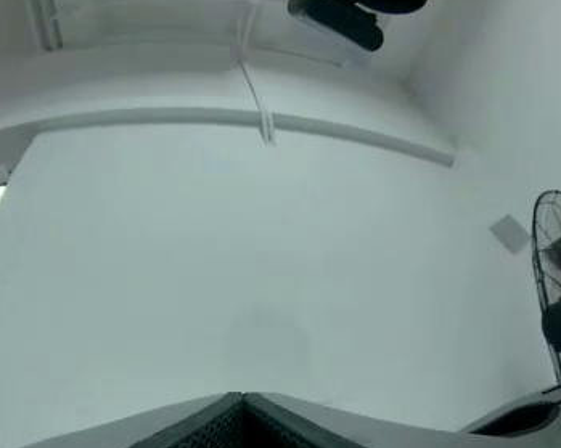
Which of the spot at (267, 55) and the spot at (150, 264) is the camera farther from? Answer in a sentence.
Depth comparison of the spot at (267, 55) and the spot at (150, 264): the farther is the spot at (267, 55).
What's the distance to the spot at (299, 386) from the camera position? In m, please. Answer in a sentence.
The spot at (299, 386) is at a depth of 0.473 m.
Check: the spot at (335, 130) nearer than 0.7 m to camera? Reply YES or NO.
NO
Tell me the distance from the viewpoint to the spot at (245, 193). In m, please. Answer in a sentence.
The camera sees the spot at (245, 193) at a depth of 0.783 m.
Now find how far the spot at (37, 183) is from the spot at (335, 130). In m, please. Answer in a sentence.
Going straight from the spot at (335, 130) to the spot at (37, 183) covers 1.246 m.
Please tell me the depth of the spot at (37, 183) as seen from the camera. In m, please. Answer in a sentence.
In this image, the depth of the spot at (37, 183) is roughly 0.595 m.
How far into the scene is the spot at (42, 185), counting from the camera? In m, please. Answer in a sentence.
The camera sees the spot at (42, 185) at a depth of 0.595 m.
